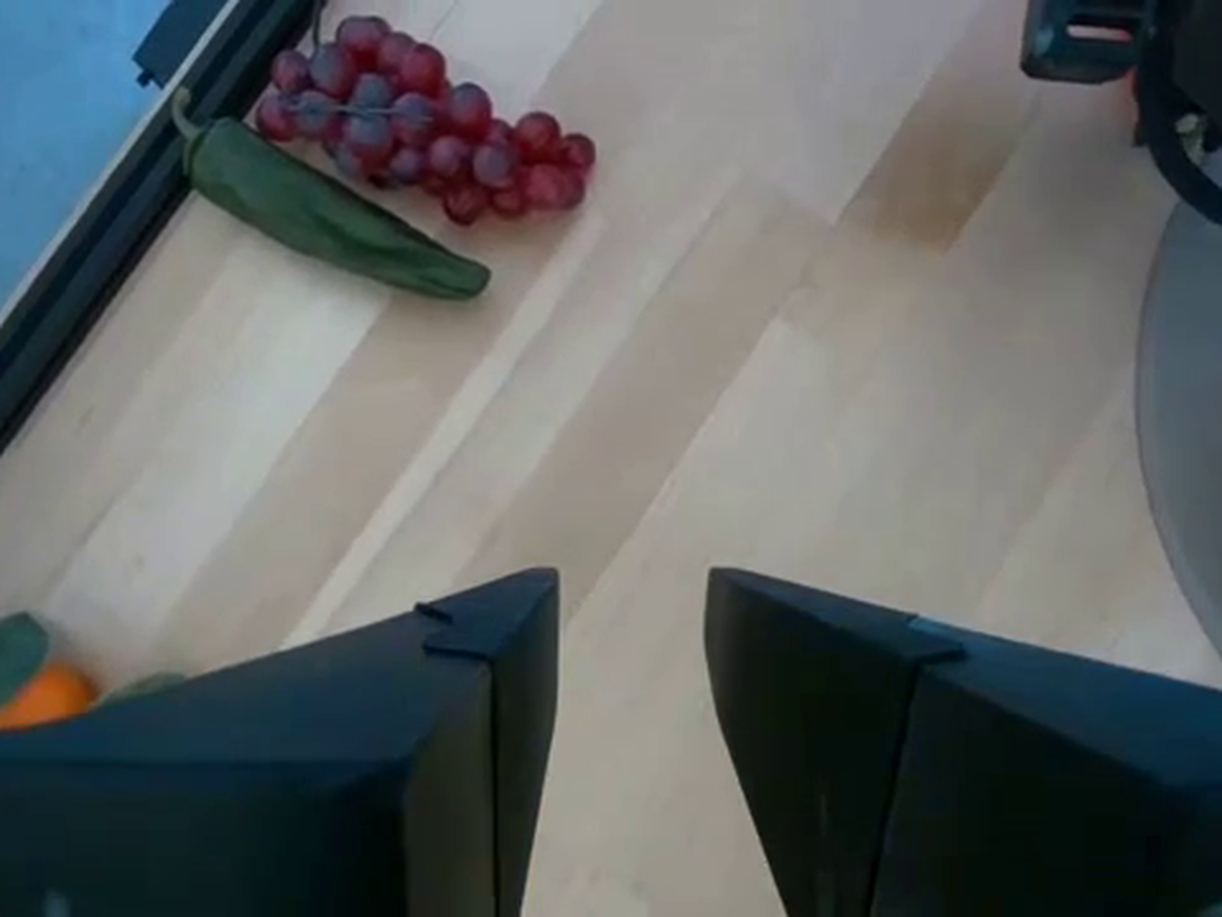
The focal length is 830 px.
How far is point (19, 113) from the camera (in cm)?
110.1
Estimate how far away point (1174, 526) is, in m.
0.352
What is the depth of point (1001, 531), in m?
0.351
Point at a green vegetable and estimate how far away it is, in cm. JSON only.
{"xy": [339, 215], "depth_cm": 33.4}
